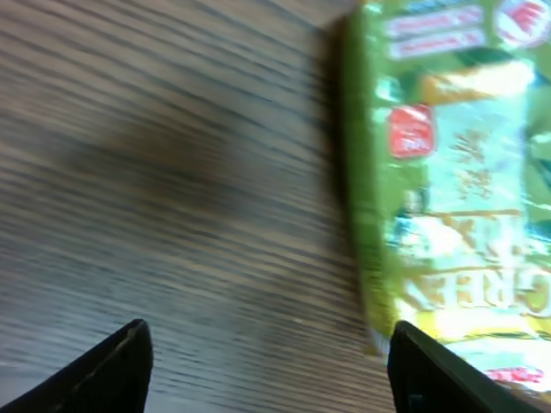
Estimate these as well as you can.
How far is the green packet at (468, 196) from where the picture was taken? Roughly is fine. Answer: About 12 cm
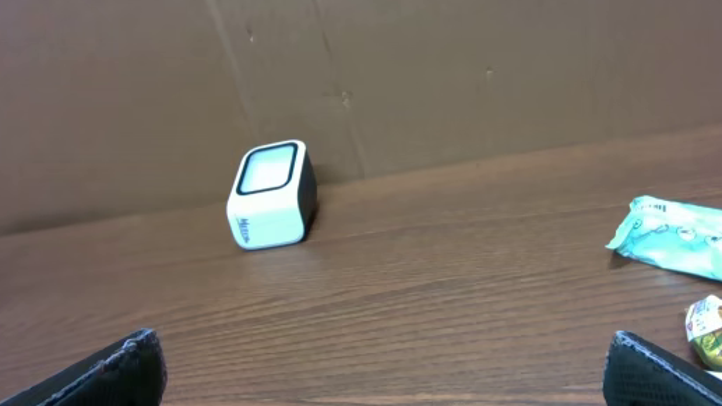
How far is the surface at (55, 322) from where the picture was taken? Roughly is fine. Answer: About 53 cm
